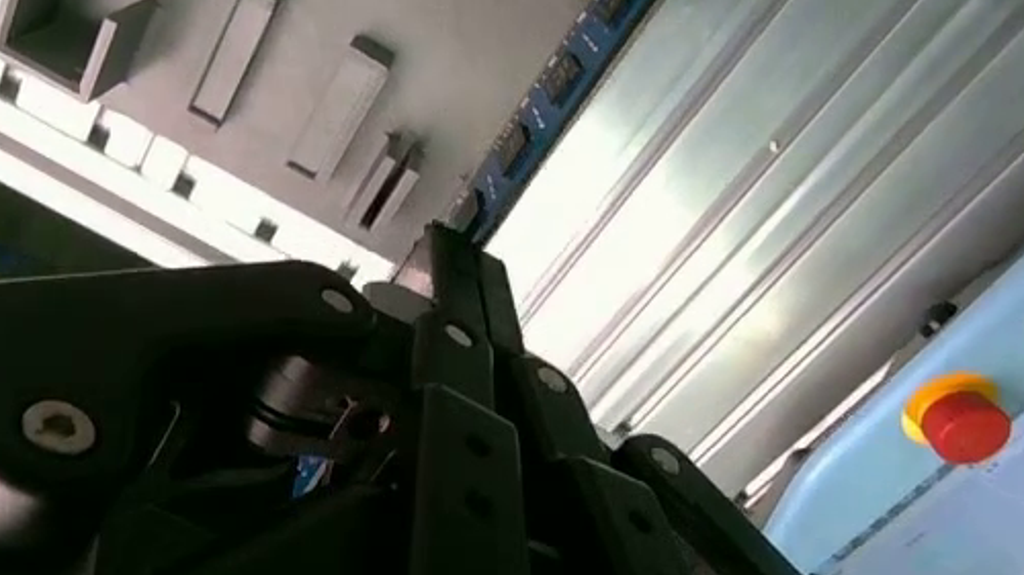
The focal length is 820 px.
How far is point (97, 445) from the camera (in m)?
0.07
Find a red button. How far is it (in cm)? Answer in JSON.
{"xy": [965, 426], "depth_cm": 31.6}
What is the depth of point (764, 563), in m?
0.11
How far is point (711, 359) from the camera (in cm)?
37.8
